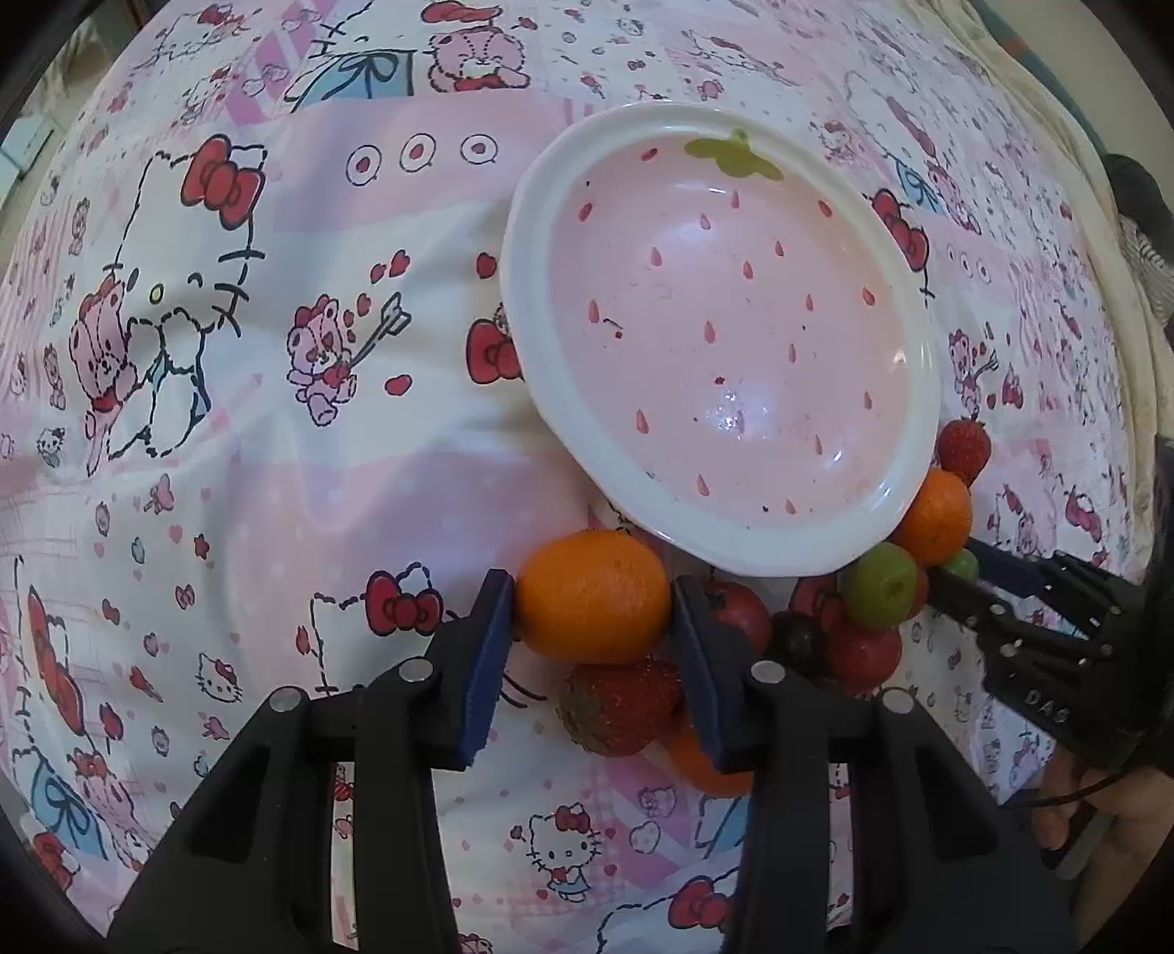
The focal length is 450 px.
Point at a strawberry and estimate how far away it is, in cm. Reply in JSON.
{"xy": [613, 710], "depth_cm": 11.2}
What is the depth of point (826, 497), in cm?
16.2
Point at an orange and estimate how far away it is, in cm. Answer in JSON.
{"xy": [593, 594], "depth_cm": 10.3}
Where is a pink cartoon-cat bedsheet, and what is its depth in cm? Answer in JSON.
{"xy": [266, 412], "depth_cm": 11.4}
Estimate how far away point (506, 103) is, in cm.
13.2
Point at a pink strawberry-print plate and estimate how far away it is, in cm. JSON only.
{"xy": [719, 326], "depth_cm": 16.7}
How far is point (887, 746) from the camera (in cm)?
5.1
